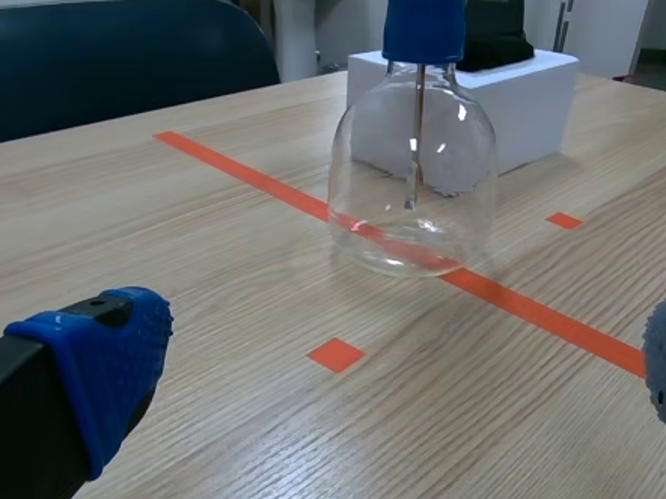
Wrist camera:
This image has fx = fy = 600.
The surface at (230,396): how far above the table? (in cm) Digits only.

0.0

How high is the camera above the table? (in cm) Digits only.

17.8

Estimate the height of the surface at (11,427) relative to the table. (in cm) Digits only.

12.3

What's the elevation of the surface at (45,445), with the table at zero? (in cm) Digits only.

11.6

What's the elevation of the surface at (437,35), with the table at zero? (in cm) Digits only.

12.8

